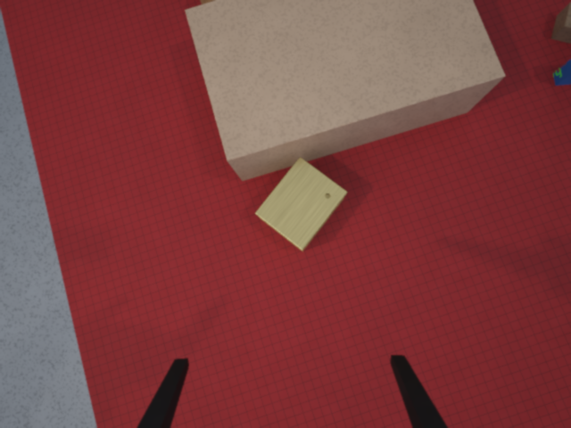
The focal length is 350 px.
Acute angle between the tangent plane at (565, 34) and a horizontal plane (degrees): 90 deg
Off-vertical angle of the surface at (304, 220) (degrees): 90 deg
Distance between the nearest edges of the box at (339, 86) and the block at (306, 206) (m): 0.005m
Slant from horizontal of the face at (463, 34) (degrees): 0 deg
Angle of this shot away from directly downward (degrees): 9 deg
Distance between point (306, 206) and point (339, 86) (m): 0.114m
